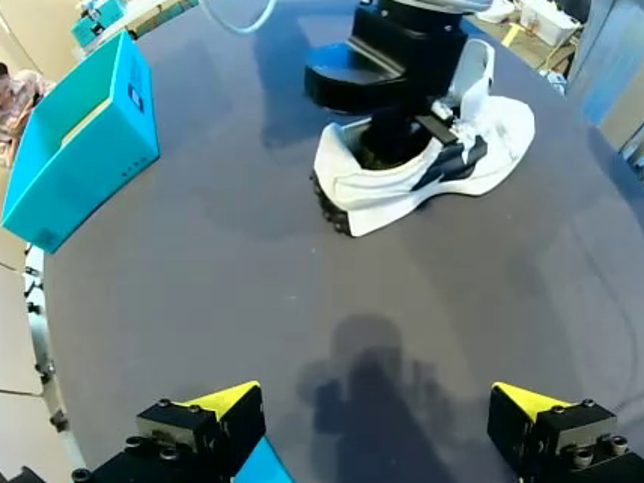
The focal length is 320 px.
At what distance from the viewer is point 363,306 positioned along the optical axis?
12.48 inches

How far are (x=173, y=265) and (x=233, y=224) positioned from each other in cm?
9.6

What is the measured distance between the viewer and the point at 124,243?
0.41 meters

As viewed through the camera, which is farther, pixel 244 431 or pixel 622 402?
pixel 622 402

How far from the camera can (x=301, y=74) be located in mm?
477

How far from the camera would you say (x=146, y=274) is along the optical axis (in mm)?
382

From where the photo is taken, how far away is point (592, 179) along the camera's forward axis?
1.060 ft

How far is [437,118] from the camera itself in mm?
231

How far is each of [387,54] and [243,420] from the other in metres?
0.22

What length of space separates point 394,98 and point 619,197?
15.19 inches

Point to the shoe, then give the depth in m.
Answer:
(480, 155), 0.310 m

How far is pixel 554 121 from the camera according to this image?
370 millimetres

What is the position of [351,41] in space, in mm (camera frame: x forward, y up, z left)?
(210, 154, -16)

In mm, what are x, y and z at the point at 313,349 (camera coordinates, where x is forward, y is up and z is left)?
(309, -109, 10)

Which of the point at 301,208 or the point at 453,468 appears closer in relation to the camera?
the point at 453,468

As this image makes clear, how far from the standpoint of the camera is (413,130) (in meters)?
0.27

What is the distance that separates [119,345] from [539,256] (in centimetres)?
54.2

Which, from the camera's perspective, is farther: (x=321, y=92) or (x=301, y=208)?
(x=301, y=208)
